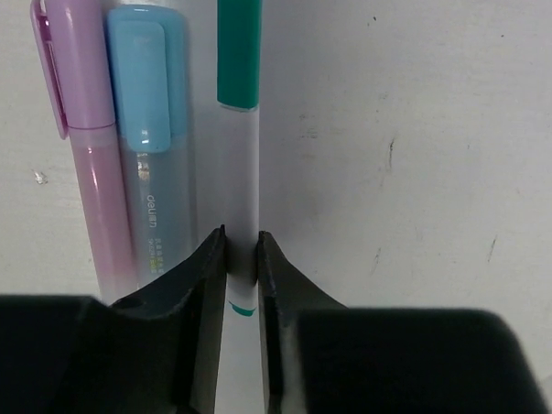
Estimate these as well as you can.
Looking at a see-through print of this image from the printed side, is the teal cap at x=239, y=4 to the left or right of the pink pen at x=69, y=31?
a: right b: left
a
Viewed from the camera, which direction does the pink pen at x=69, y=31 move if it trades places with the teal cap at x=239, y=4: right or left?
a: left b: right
b
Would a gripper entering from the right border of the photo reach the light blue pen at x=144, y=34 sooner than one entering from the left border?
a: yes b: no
b
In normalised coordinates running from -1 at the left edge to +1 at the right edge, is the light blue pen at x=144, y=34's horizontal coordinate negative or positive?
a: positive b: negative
b
